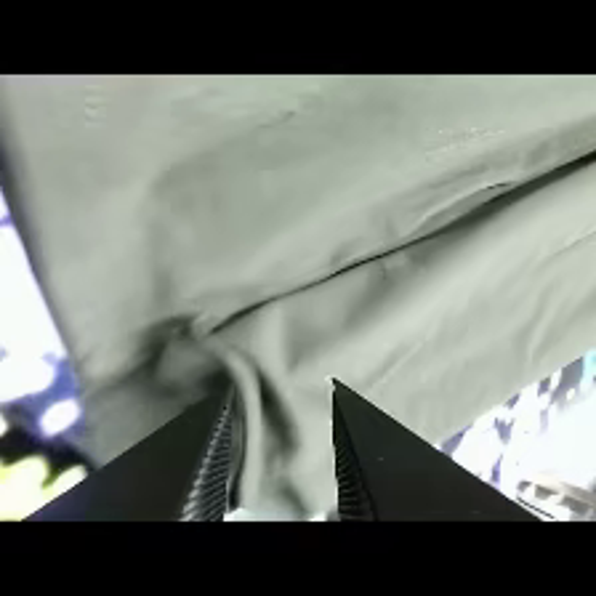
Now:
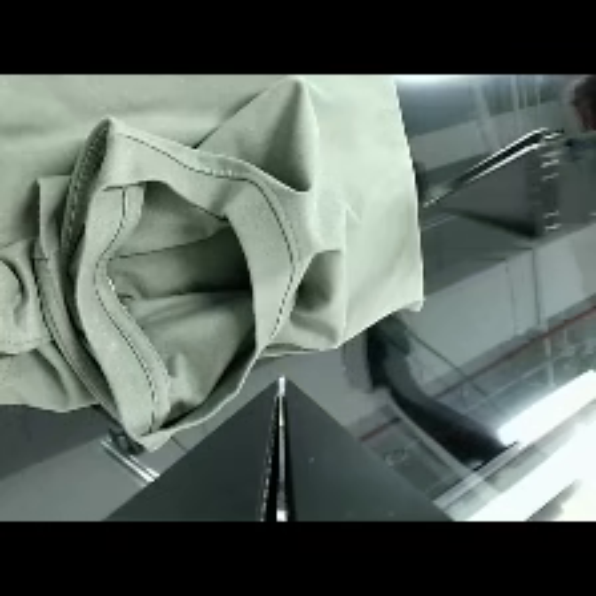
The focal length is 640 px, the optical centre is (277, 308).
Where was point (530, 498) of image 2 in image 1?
out of view
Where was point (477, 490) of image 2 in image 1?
out of view
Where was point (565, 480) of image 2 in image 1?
out of view
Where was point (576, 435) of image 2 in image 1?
out of view
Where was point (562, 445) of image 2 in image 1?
out of view
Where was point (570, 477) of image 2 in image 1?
out of view
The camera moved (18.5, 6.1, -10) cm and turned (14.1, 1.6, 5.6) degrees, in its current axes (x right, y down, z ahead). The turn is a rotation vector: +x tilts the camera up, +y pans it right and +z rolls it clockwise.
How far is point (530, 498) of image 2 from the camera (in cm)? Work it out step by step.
Same point in image 1: out of view, so can't triangulate
Depth by eye ≈ 64.5 cm
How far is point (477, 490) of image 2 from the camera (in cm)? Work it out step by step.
Same point in image 1: out of view, so can't triangulate
Depth by eye ≈ 61.0 cm
